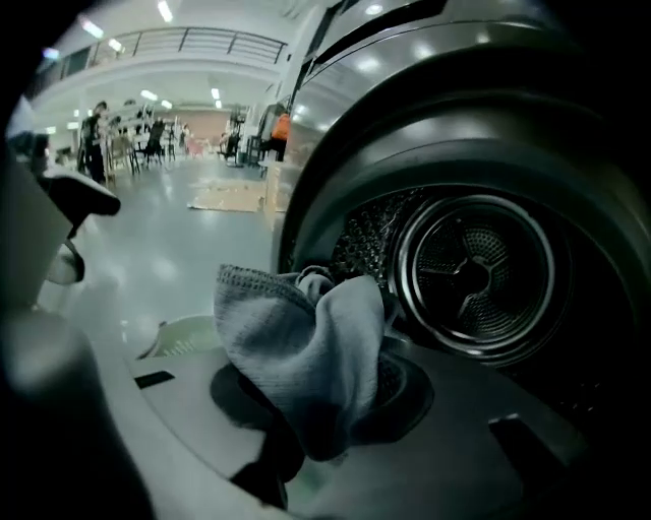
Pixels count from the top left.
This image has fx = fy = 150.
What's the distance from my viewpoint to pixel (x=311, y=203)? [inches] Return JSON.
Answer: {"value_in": 6.0}
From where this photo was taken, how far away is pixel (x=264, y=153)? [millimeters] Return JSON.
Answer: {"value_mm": 2802}
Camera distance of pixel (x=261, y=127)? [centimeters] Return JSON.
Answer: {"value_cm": 222.2}
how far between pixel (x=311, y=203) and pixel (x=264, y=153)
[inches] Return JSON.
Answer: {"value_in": 143.9}
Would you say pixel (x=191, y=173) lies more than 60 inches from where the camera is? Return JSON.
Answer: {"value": true}
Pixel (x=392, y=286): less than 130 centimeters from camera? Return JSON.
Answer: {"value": true}
